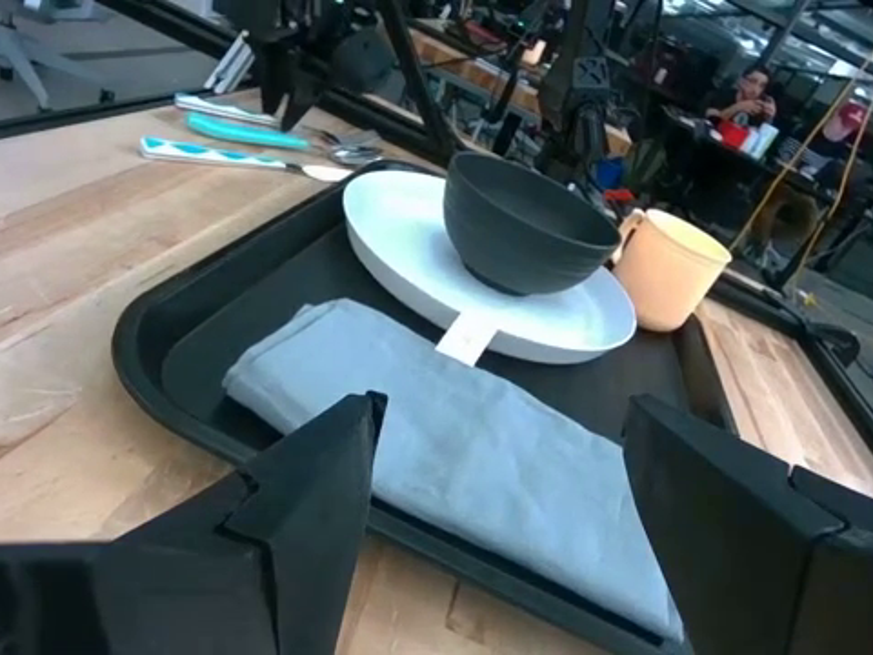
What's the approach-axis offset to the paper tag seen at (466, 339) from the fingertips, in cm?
24.2 centimeters
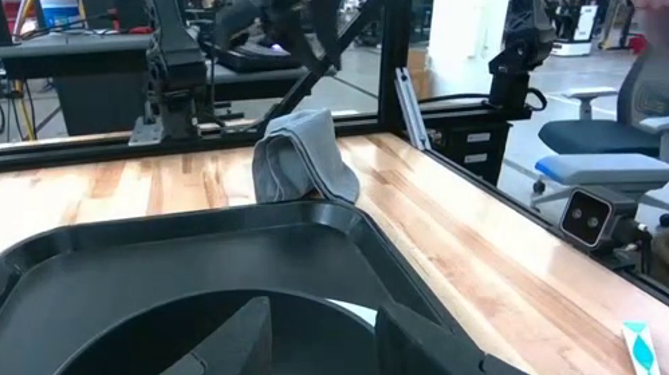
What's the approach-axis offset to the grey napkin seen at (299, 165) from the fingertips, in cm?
42.1 centimeters
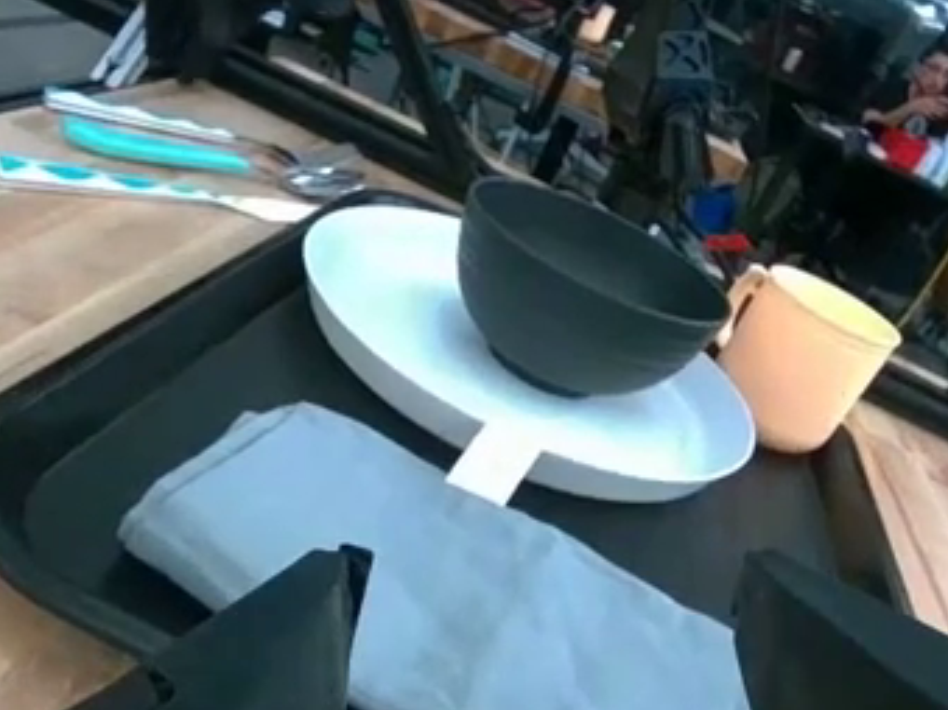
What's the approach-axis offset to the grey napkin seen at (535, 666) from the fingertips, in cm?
16.7 centimeters
